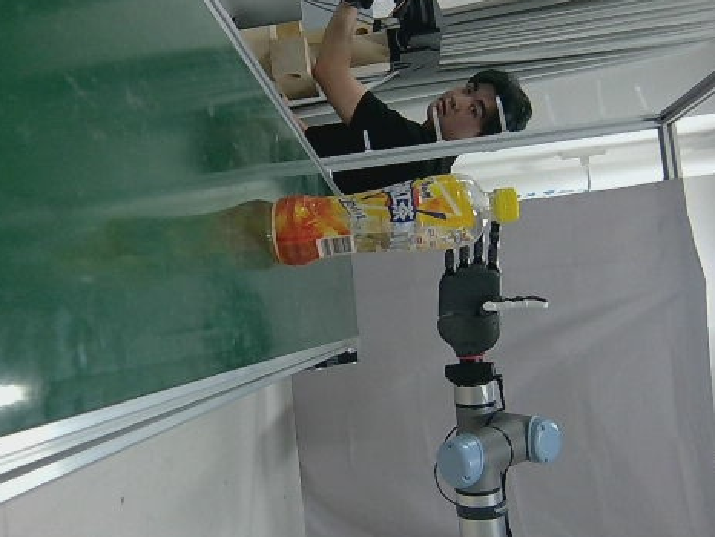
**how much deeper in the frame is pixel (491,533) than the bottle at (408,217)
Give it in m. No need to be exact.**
0.5

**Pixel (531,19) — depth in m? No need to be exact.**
2.8

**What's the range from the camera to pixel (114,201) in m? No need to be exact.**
0.3

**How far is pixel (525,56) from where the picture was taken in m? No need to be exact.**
2.9

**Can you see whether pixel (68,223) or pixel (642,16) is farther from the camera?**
pixel (642,16)

